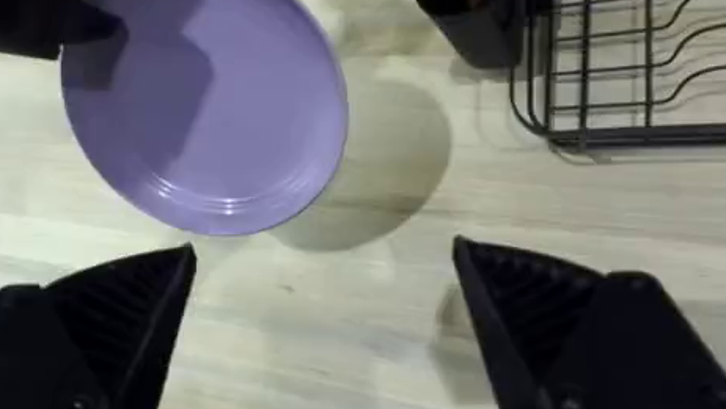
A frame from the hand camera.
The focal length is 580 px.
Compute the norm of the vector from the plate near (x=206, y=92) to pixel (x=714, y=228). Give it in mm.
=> Roughly 342 mm.
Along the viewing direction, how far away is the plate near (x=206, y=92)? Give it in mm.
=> Roughly 345 mm.
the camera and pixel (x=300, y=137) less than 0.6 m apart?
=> Yes.
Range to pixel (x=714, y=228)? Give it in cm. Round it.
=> Roughly 40 cm.
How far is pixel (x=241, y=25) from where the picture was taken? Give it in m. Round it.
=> Roughly 0.32 m.
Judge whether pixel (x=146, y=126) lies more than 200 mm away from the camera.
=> Yes.
